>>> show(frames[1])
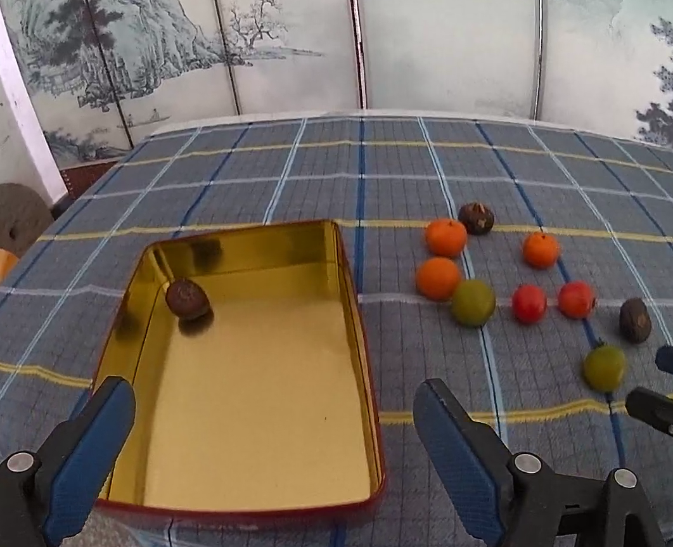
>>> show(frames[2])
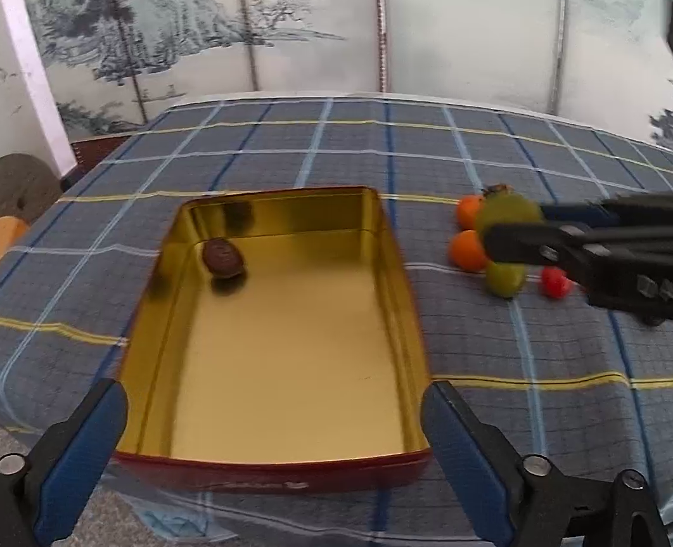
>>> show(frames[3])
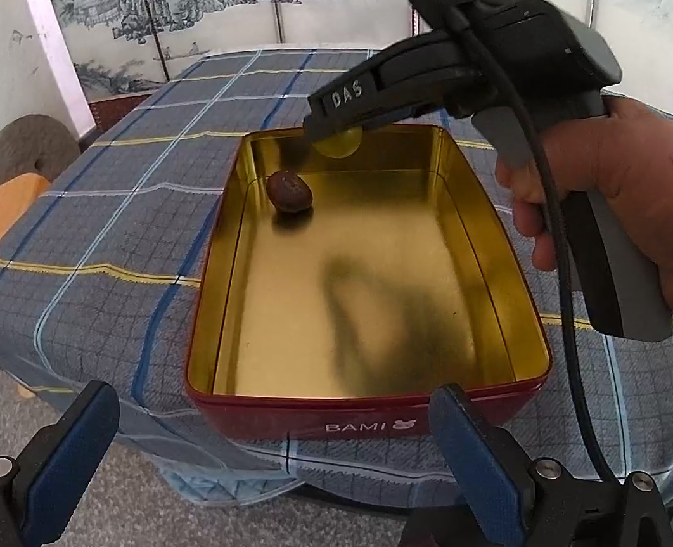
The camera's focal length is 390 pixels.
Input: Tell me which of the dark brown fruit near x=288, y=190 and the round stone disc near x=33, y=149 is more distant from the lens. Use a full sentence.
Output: Depth comparison of the dark brown fruit near x=288, y=190 and the round stone disc near x=33, y=149: the farther is the round stone disc.
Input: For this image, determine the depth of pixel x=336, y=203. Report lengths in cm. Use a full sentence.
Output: The camera is separated from pixel x=336, y=203 by 31.5 cm.
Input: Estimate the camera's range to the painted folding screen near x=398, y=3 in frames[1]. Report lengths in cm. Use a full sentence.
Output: From the lens, the painted folding screen near x=398, y=3 in frames[1] is about 79.4 cm away.
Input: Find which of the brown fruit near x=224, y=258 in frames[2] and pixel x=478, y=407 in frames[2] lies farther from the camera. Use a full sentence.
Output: Comparing how far the brown fruit near x=224, y=258 in frames[2] and pixel x=478, y=407 in frames[2] are from the camera, the farther is the brown fruit near x=224, y=258 in frames[2].
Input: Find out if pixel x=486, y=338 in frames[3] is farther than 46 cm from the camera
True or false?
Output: False
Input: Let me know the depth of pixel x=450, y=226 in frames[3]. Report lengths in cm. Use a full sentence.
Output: Pixel x=450, y=226 in frames[3] lies at roughly 29.6 cm from the camera.
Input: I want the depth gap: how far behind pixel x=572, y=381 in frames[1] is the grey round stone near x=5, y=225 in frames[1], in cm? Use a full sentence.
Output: Compared with pixel x=572, y=381 in frames[1], the grey round stone near x=5, y=225 in frames[1] is farther from the lens by 91.6 cm.
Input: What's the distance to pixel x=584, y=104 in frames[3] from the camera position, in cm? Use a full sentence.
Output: From the lens, pixel x=584, y=104 in frames[3] is about 10.1 cm away.
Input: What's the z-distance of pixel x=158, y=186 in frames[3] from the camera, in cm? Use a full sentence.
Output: Pixel x=158, y=186 in frames[3] appears at a camera distance of 34.6 cm.
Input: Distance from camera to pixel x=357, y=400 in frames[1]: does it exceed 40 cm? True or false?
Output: False
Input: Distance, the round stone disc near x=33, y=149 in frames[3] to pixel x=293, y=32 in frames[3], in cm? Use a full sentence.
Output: A straight line from the round stone disc near x=33, y=149 in frames[3] to pixel x=293, y=32 in frames[3] would be 112.7 cm long.
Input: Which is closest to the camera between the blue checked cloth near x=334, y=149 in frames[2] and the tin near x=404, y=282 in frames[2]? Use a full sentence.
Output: For the blue checked cloth near x=334, y=149 in frames[2] versus the tin near x=404, y=282 in frames[2], closer to the camera is the tin.
